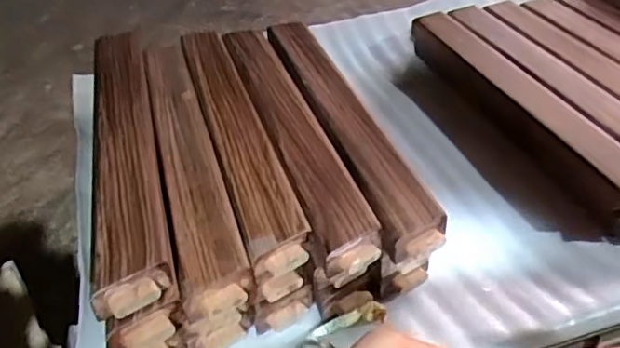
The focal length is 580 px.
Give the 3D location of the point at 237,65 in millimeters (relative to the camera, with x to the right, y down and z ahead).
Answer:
(-135, -203, 1087)

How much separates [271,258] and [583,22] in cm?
94.6

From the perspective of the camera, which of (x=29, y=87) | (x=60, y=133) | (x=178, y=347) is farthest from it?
(x=29, y=87)

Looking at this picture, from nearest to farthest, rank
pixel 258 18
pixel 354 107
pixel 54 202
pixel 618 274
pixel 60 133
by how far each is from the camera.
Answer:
pixel 618 274 → pixel 354 107 → pixel 54 202 → pixel 60 133 → pixel 258 18

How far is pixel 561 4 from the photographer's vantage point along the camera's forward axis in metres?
1.316

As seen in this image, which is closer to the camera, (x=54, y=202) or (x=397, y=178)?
(x=397, y=178)

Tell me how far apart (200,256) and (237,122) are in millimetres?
296

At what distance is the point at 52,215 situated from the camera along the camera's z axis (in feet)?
4.030

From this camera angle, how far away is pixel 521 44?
1.226 metres

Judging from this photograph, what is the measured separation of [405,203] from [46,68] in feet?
4.672

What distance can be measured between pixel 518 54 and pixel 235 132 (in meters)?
0.692

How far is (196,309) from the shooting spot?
62.9 centimetres

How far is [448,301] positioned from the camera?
71.6 cm

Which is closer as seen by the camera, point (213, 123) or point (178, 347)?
point (178, 347)

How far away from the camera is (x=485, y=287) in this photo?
2.439 ft

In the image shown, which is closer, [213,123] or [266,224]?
[266,224]

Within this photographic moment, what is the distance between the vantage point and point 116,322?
592mm

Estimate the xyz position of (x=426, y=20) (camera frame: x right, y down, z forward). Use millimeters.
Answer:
(259, -339, 1288)

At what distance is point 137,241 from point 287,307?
0.668 ft

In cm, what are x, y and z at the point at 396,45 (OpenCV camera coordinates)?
(21.2, -31.8, 143.2)

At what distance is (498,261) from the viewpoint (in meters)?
0.782

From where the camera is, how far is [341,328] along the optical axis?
69.7 cm

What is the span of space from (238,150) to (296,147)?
8.4cm
